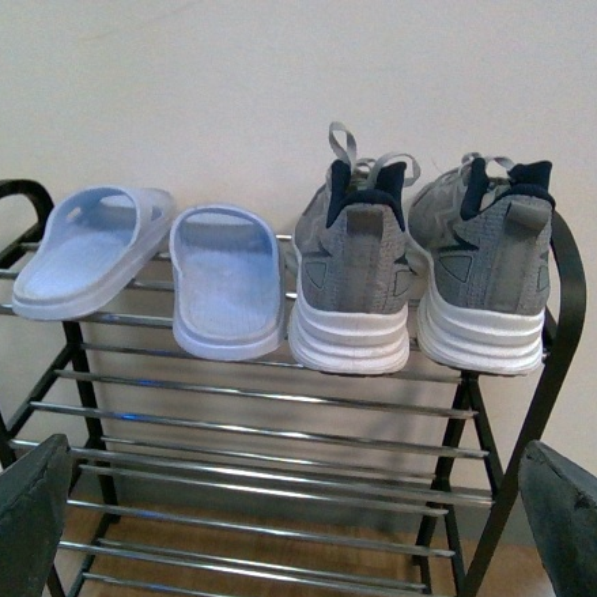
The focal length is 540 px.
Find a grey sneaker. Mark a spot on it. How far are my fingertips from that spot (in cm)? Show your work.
Where the fingertips would meet: pixel (294, 454), depth ≈ 10.0 cm
Grey sneaker: pixel (479, 230), depth ≈ 31.5 cm
Ahead = object depth - fingertip depth = 31.5 - 10.0 = 21.5 cm
Right of the fingertips ≈ 12.5 cm
Down from the fingertips ≈ -8.2 cm
Distance = √(ahead² + right² + down²) = √(21.5² + 12.5² + (-8.2)²) = 26.2 cm
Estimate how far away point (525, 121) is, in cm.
48.5
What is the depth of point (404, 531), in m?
0.853
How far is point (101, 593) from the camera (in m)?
0.780
